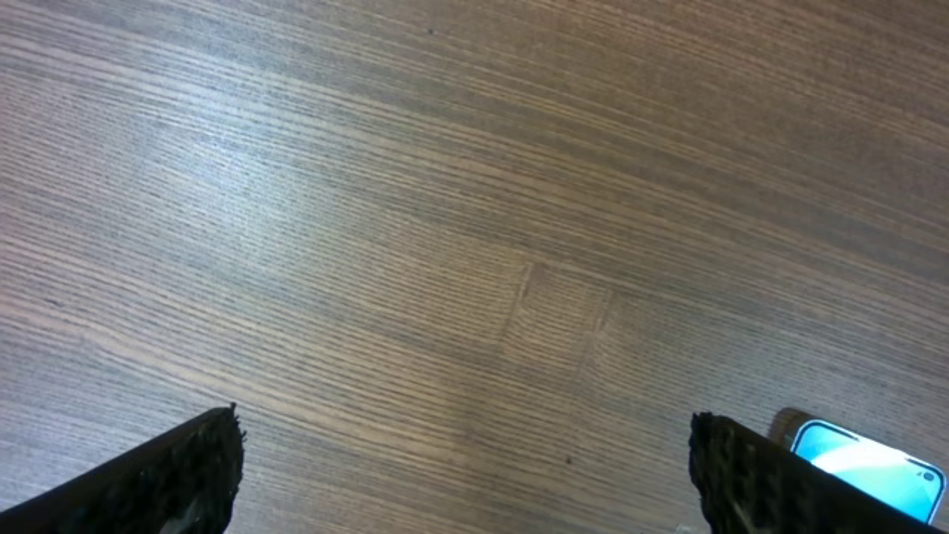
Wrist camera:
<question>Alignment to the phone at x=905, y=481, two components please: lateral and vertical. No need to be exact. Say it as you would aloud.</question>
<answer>Right one hundred ninety millimetres; down one hundred four millimetres</answer>
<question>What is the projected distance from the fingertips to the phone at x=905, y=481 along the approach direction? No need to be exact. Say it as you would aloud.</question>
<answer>Seventy-seven millimetres</answer>
